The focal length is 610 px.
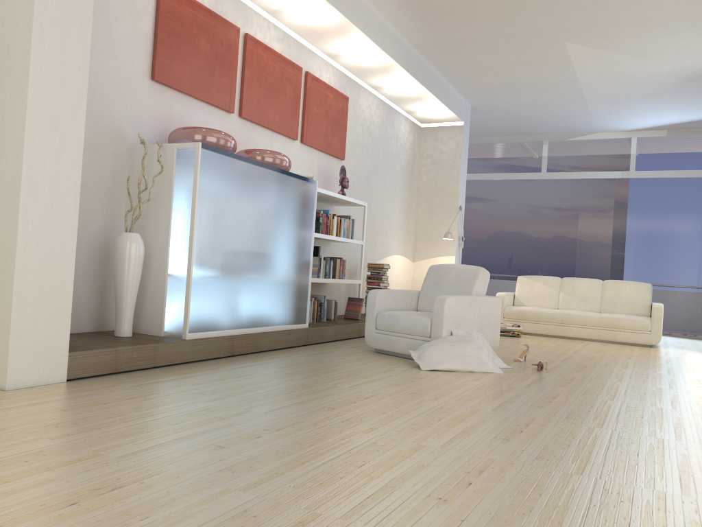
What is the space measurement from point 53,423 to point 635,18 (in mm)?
6612

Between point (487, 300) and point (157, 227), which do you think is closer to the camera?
point (157, 227)

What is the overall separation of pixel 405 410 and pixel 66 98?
2.48 meters

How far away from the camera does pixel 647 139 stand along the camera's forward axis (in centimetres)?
1113

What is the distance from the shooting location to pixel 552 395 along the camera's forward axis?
3944 millimetres

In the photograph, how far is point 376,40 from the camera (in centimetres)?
670

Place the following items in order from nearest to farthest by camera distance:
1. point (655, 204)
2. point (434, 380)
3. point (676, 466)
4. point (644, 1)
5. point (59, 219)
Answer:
point (676, 466) < point (59, 219) < point (434, 380) < point (644, 1) < point (655, 204)

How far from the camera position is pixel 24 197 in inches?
122

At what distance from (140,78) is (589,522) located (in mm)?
4263

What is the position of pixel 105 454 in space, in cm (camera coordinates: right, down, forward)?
(-88, 68, 218)

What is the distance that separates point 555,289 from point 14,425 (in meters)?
7.88

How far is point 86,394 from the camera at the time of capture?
3.10 meters

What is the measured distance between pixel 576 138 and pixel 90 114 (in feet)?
30.9

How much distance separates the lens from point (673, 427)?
3.24 meters

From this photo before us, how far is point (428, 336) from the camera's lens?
5.08 m

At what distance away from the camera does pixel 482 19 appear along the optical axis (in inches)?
263

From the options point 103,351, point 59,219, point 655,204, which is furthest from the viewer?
point 655,204

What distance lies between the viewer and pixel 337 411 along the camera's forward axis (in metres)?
3.10

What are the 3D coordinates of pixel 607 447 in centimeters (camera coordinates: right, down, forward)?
(115, 83, 273)

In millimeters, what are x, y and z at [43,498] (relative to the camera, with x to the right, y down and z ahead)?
(-887, 678, 1755)

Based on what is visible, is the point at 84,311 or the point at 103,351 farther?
the point at 84,311

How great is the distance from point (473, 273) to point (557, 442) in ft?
9.53

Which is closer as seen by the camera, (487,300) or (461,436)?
(461,436)
